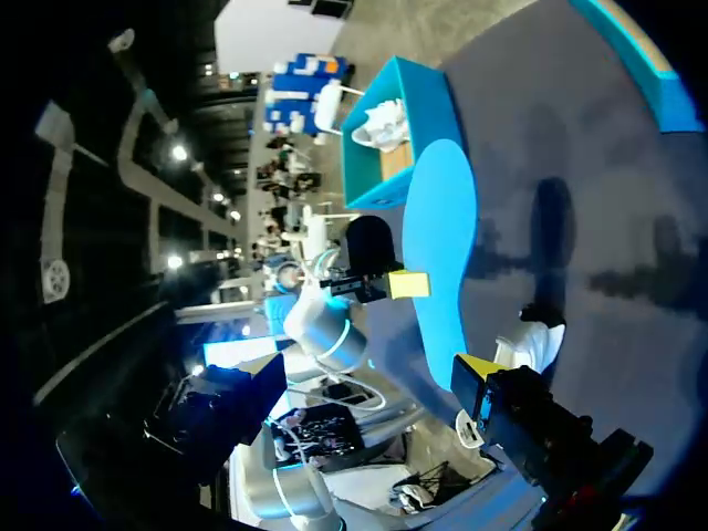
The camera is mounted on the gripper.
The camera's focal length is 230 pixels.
closer to camera: the insole at (443, 239) or the white shoe at (537, 342)?
Answer:
The insole
Is it the case that the point at (330, 301) is closer to the camera than the point at (229, 349)? True or false?
Answer:
True
camera-to-point at (326, 164) minus camera-to-point at (418, 300)?
Answer:
3.91 metres
Estimate the distance from the camera to the point at (214, 155).
Answer:
5.41 metres
Is the point at (230, 250) nearer than 10 metres to the camera or not? True or false?
Answer:
True
